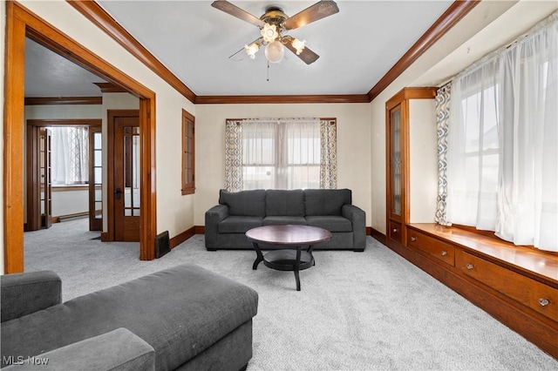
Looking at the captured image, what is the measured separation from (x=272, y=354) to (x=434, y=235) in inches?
85.7

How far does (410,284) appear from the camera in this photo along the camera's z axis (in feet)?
8.68

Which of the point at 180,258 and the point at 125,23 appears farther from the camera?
the point at 180,258

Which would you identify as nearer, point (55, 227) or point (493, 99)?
point (493, 99)

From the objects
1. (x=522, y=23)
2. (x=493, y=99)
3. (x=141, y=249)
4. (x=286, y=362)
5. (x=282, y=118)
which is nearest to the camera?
(x=286, y=362)

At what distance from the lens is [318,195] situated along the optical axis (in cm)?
457

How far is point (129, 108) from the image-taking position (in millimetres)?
4398

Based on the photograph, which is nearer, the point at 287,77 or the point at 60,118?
the point at 287,77

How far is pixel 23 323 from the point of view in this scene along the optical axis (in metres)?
1.08

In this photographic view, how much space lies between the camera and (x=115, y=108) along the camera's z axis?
14.5 feet

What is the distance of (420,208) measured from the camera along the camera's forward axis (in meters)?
3.51

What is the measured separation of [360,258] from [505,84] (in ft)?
8.01

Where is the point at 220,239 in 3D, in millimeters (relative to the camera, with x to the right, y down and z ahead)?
(-878, 813, 3881)

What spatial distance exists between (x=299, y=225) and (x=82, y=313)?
8.51 ft

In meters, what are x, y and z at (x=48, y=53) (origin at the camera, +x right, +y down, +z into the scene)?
(-2.95, -1.69, 3.33)

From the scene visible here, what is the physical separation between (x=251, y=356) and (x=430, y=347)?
113 centimetres

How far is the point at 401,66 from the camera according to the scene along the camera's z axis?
3.43m

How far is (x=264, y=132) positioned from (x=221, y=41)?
2197mm

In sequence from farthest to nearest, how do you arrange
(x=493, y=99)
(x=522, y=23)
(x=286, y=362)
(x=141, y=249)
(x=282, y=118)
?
(x=282, y=118)
(x=141, y=249)
(x=493, y=99)
(x=522, y=23)
(x=286, y=362)

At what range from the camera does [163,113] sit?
3824 mm

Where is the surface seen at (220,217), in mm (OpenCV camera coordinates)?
(-893, 483, 3945)

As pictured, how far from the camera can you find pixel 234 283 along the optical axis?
4.85ft

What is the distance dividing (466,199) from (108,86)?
5417 millimetres
